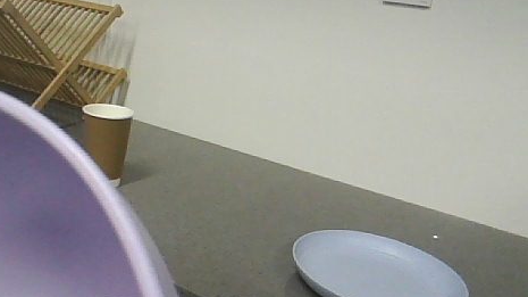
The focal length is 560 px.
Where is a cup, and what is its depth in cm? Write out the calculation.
Location: (107, 120)
Endpoints: (84, 139), (126, 147)
Apparent size = sqrt((126 - 84)^2 + (147 - 139)^2) = 43 px
Real size ≈ 7.3 cm
Distance = focal length * real size / apparent size = 560 * 7.3 / 43 = 95.1 cm
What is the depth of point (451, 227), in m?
1.027
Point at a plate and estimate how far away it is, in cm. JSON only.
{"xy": [379, 278], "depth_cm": 78.2}
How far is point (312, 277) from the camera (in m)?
0.753
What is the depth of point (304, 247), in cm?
81.7
